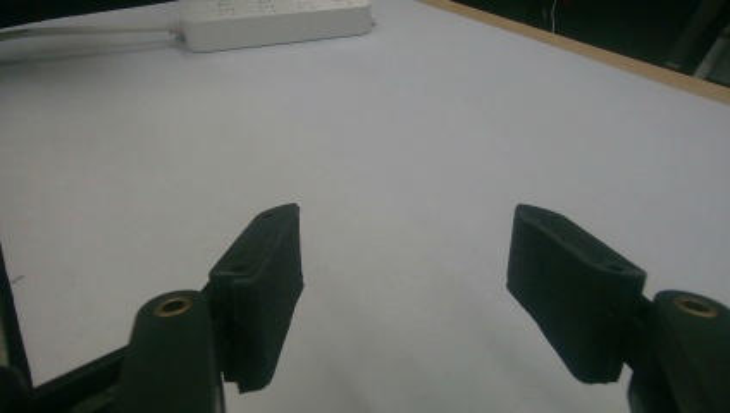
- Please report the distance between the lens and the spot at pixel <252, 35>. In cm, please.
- ~39.3cm
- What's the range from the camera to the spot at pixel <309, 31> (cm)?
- ~41.1cm
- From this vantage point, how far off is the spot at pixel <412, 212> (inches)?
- ~8.8in
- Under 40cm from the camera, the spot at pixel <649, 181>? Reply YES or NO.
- YES
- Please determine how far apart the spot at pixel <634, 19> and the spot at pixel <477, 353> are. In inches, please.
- ~66.4in
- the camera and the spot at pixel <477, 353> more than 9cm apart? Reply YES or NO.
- YES
